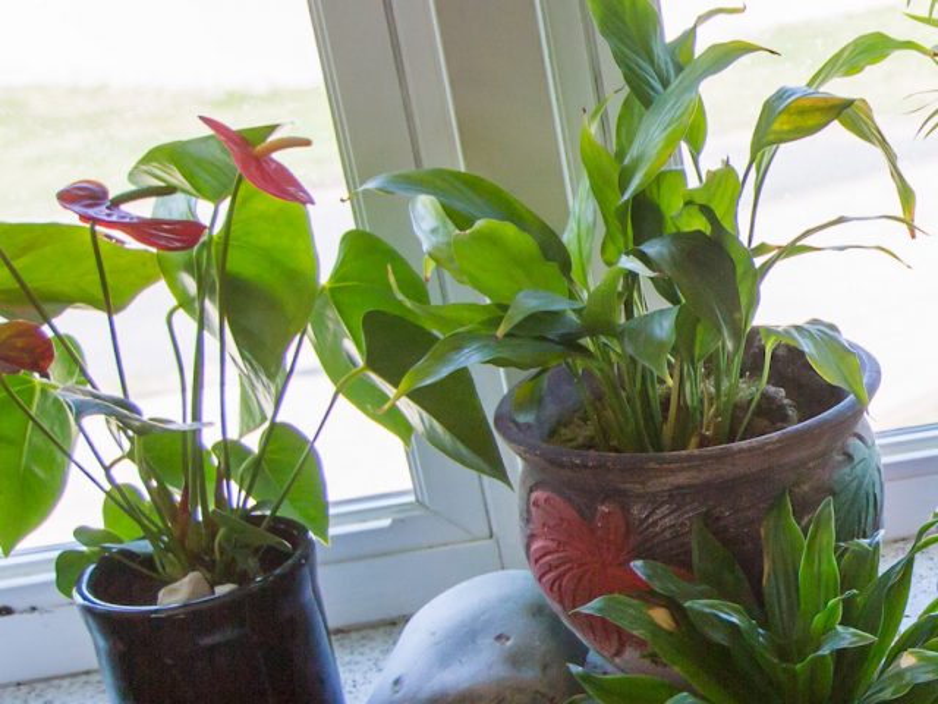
Of the red anthurium flower at (128, 222) and the pot rim at (682, 458), the object with the longer maximum extent is the pot rim.
The longest visible dimension of the terracotta pot at (677, 492) is 8.6 in.
